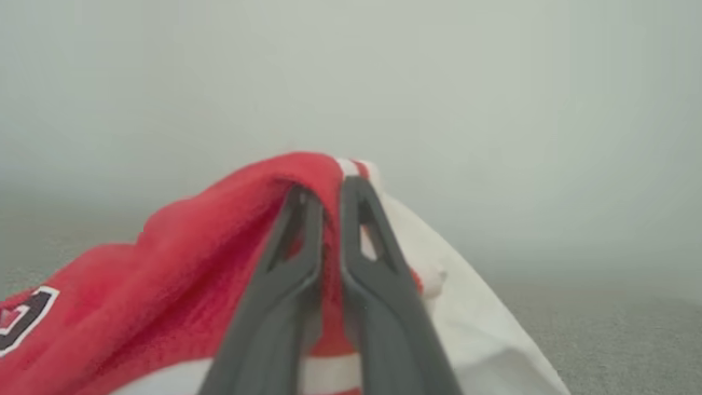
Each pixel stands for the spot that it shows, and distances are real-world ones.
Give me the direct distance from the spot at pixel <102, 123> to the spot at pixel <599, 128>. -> approximately 16.5 inches
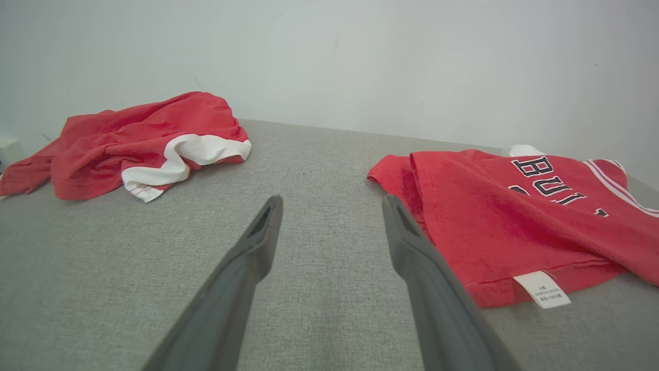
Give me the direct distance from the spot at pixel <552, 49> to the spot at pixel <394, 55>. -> approximately 14.2 inches
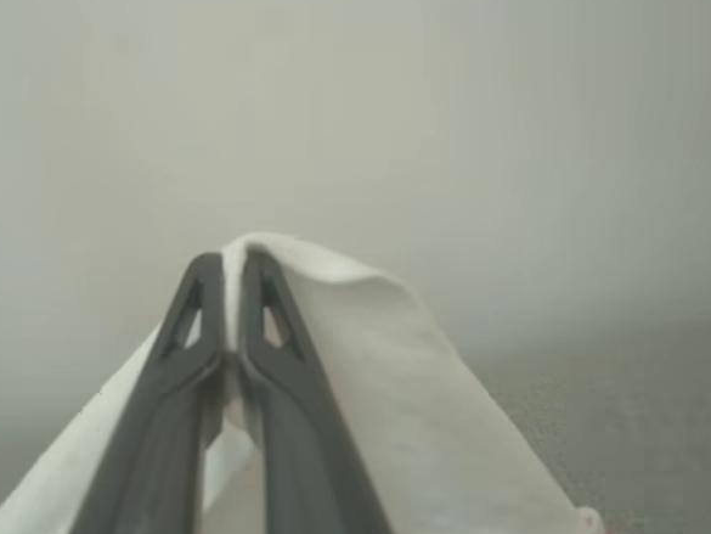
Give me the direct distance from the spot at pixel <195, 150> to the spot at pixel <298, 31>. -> approximately 4.8 inches
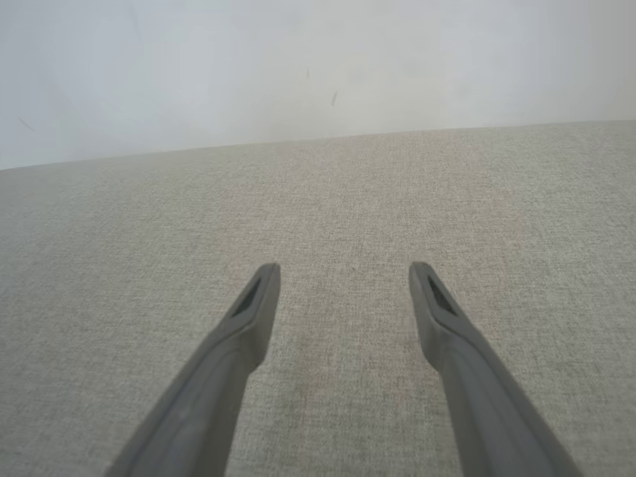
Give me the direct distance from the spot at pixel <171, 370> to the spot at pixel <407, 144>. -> approximately 9.2 inches
